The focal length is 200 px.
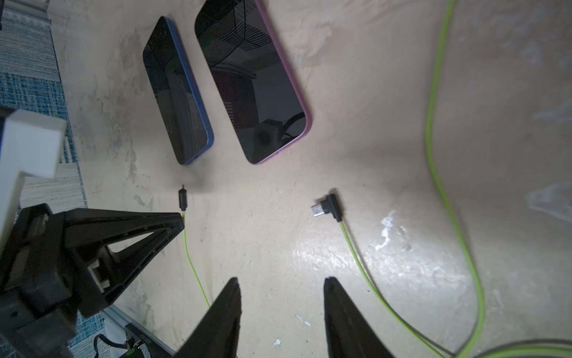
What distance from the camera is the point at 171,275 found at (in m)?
0.325

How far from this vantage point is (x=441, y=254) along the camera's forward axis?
125 millimetres

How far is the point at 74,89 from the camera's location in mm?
461

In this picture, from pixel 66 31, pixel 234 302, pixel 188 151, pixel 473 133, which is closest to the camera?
pixel 234 302

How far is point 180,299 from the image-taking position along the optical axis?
0.320 m

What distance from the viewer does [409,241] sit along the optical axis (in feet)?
0.438

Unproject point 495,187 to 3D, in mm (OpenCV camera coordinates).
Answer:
(115, 5, 108)

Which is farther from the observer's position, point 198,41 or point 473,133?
point 198,41

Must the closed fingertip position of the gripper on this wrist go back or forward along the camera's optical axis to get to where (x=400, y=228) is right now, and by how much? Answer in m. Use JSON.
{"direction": "forward", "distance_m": 0.040}

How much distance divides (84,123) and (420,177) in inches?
25.20

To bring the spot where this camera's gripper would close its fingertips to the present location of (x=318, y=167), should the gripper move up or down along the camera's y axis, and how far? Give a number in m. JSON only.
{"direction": "up", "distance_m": 0.058}

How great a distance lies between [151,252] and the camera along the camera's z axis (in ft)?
0.628

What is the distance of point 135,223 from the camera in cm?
17.1

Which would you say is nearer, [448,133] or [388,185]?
[448,133]

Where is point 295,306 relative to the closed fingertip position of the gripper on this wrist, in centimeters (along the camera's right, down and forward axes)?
(1.2, 6.5, 9.8)

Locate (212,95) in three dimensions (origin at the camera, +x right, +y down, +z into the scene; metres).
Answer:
(-0.077, -0.083, 0.219)

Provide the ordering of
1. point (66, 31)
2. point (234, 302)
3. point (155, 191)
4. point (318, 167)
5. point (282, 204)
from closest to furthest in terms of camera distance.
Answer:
point (234, 302) → point (318, 167) → point (282, 204) → point (155, 191) → point (66, 31)

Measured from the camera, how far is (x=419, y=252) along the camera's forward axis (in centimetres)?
13.1

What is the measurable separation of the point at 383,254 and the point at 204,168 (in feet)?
0.665

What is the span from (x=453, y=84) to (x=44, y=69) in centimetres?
87.7

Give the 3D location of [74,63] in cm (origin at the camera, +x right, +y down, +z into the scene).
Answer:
(-45.2, -23.1, 43.5)

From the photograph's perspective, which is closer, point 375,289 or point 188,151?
point 375,289

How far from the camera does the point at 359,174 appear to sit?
14.5 cm

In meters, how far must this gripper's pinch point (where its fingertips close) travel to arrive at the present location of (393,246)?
0.088

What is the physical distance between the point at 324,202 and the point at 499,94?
0.365 feet

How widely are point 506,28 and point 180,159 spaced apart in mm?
291

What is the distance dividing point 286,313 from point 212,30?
27.0 cm
